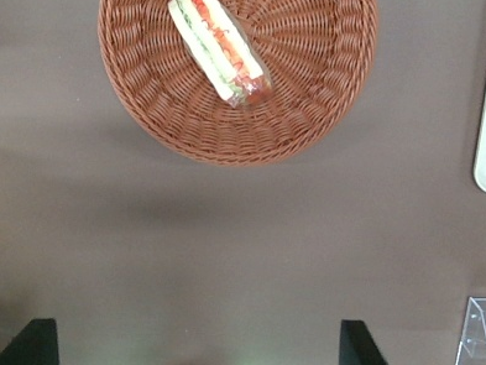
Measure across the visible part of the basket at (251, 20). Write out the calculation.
True span ~ 29.1 cm
Edges: (98, 20), (376, 20)
Span in pixels = 376 - 98 = 278 px
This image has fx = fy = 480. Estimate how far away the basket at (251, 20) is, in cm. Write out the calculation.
Depth = focal length * true span / span in pixels = 480 * 29.1 / 278 = 50.2 cm
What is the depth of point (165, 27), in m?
0.55
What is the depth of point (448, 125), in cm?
59.0
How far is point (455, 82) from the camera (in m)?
0.57
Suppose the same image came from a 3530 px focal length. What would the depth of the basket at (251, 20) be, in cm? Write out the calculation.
Depth = focal length * true span / span in pixels = 3530 * 29.1 / 278 = 369.5 cm
